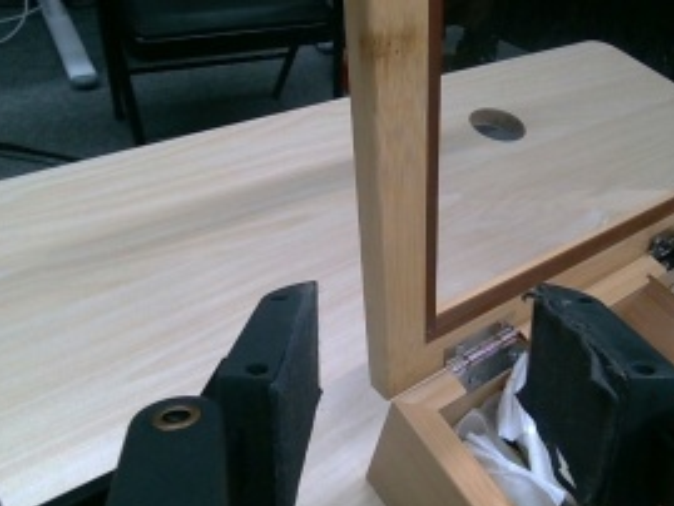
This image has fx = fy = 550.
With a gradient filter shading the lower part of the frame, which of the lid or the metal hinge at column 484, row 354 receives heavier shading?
the metal hinge

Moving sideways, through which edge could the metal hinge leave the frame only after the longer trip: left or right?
left

